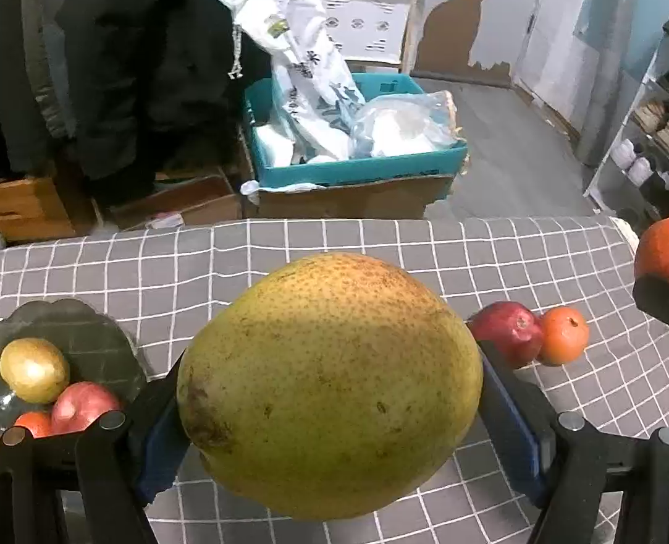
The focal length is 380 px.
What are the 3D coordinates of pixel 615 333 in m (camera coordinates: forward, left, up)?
(0.383, -0.357, -0.087)

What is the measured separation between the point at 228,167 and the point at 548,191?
1.070 metres

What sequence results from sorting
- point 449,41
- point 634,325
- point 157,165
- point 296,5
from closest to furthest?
1. point 634,325
2. point 296,5
3. point 157,165
4. point 449,41

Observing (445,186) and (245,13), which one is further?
(445,186)

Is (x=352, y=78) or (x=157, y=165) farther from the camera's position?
(x=157, y=165)

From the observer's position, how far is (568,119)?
1.482m

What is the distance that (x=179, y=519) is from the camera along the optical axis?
0.235 metres

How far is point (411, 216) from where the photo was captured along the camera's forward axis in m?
0.698

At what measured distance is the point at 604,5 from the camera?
1.003 m

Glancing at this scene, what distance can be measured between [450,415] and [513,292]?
386 millimetres

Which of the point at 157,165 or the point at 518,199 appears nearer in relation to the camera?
the point at 157,165

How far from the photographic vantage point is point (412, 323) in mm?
80

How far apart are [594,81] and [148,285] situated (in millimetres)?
1684

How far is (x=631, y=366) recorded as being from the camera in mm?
354

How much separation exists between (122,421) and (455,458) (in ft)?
1.002

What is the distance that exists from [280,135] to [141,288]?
0.373m

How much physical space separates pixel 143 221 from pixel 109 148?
0.802 feet

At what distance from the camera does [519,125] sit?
1.456 m

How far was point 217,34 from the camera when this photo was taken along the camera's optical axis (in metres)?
0.484

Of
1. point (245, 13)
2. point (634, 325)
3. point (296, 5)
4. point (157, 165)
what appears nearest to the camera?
point (634, 325)

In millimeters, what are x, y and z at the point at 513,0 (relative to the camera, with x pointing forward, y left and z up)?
(1311, -856, 1270)

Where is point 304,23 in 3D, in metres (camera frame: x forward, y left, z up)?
(0.538, 0.052, 0.416)

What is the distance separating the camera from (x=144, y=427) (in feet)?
0.233
